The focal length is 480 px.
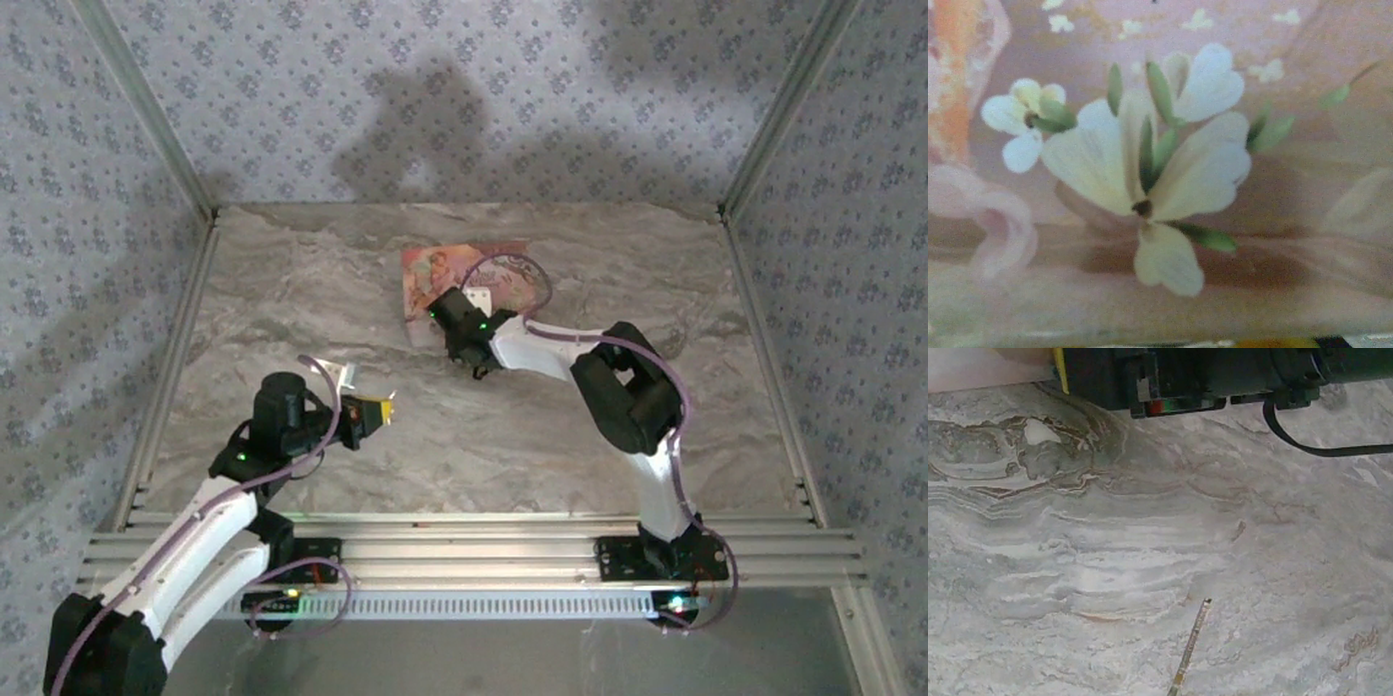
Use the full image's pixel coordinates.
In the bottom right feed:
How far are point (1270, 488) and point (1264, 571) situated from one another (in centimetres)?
8.5

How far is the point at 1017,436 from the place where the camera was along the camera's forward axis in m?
0.266

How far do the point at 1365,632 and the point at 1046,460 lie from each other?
269mm

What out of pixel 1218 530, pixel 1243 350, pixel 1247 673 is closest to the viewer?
pixel 1243 350

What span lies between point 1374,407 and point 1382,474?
12.9cm

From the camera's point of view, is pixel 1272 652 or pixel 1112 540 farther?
pixel 1272 652

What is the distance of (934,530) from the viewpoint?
0.698 feet

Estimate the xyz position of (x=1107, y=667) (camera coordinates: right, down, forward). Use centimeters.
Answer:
(-2.5, 7.0, 22.7)

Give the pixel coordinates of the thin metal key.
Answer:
(1185, 661)

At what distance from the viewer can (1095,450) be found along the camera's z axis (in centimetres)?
29.6

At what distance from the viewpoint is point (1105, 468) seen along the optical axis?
11.53 inches

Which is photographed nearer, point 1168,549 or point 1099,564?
point 1099,564

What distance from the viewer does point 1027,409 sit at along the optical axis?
28.0 centimetres

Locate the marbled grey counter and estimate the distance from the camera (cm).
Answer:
(974, 577), 21.2 cm

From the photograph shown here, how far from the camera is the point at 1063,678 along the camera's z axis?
21.3 cm

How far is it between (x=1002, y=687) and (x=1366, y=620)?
291 mm

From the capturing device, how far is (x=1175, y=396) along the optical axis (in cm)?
20.8

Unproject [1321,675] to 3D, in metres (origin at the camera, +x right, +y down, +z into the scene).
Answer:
(0.106, 0.102, 0.313)

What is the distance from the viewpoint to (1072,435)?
0.291 m
